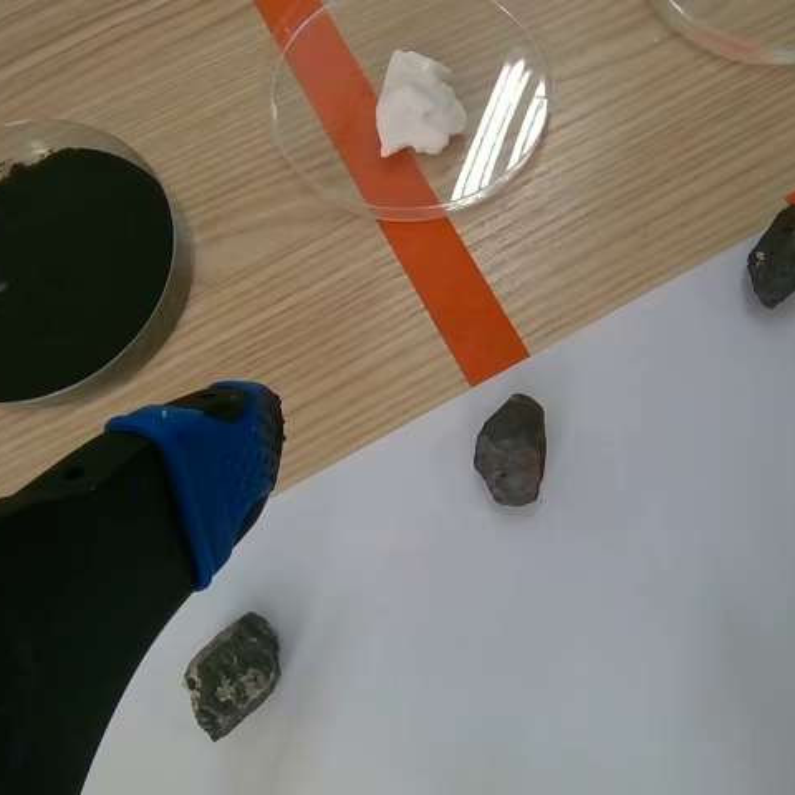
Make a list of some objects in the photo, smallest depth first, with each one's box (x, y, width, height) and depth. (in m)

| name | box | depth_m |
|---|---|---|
| dark rock | [184, 613, 96, 127] | 0.153 |
| dark rock | [474, 394, 73, 113] | 0.161 |
| white chunk | [376, 50, 91, 107] | 0.195 |
| orange tape strip | [255, 0, 273, 386] | 0.198 |
| clear petri dish | [270, 0, 283, 222] | 0.215 |

